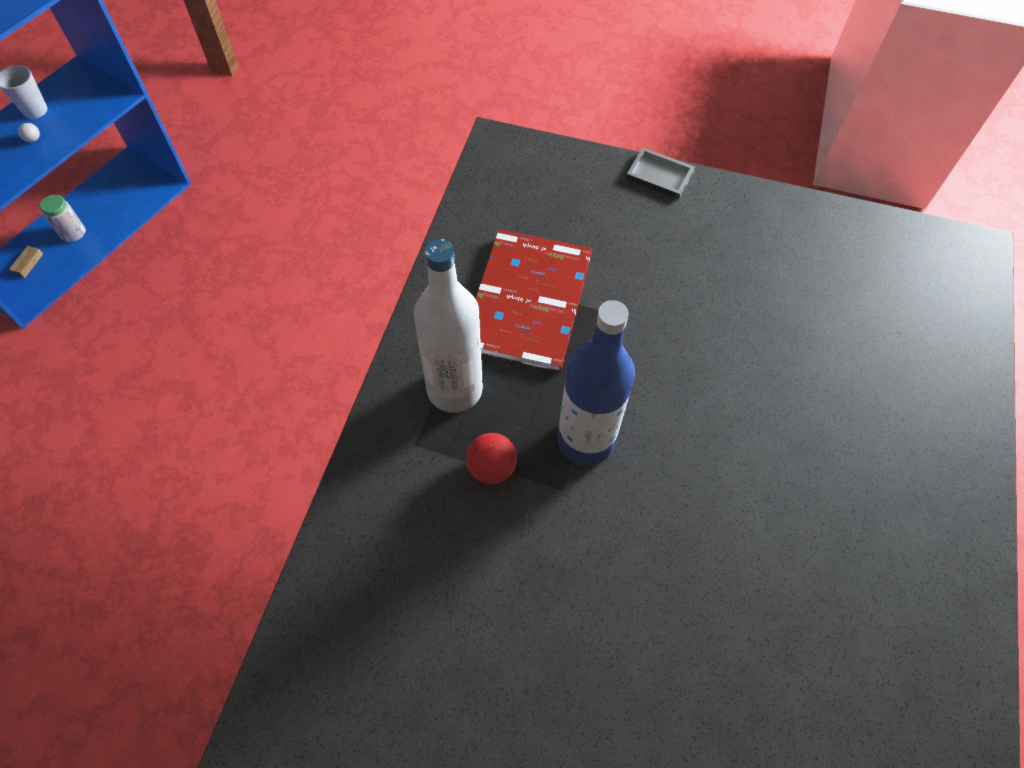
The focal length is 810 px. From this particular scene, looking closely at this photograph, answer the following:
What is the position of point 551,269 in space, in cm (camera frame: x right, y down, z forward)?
(5.8, -16.8, 118.3)

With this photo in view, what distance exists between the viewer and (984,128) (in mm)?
2210

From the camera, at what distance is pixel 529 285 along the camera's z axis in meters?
1.169

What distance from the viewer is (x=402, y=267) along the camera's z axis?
1.967 meters

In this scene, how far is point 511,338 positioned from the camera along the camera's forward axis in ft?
3.694

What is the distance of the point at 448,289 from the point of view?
0.879 metres

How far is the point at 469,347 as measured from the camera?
960mm

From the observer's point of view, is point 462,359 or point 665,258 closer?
point 462,359

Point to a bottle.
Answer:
(596, 390)

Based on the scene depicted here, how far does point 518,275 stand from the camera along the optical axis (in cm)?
117.8

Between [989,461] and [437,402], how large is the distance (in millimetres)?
730

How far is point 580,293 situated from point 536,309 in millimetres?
70

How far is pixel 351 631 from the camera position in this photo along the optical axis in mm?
950

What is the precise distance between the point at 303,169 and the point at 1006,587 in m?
1.802

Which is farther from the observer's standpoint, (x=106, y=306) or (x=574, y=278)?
(x=106, y=306)

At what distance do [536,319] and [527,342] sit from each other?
0.132 feet

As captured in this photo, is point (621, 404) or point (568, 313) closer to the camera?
point (621, 404)

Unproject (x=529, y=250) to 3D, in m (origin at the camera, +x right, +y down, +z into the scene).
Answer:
(0.026, -0.198, 1.200)
